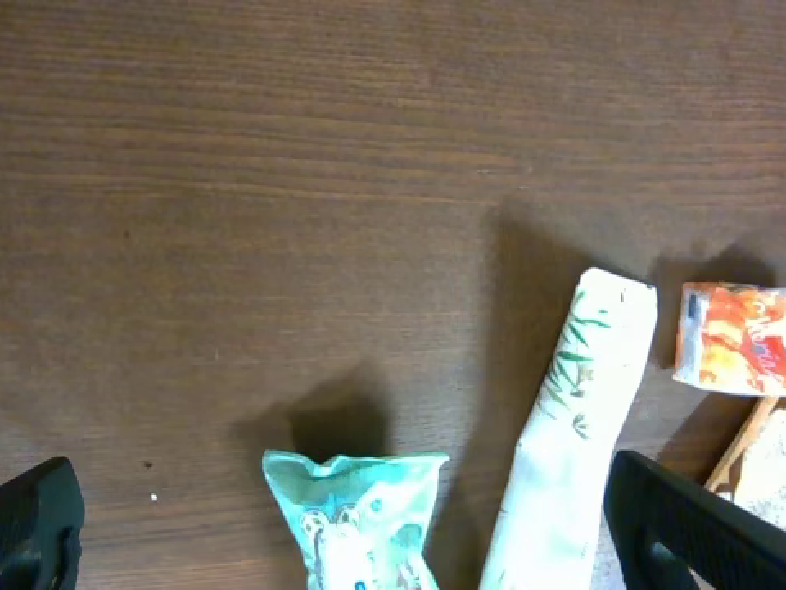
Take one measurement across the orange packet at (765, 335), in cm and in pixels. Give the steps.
Actual size ≈ 5.2 cm
Endpoints: (762, 393), (768, 289)
Size in pixels = √((768 - 762)² + (393 - 289)²) = 104 px
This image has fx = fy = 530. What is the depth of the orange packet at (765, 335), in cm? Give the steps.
Distance from the camera = focal length × actual size / size in pixels = 530 × 5.2 / 104 = 26.5 cm
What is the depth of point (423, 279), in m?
0.257
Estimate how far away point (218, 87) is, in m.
0.227
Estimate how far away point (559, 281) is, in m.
0.270
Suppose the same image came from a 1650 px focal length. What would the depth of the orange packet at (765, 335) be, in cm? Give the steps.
Distance from the camera = focal length × actual size / size in pixels = 1650 × 5.2 / 104 = 82.5 cm
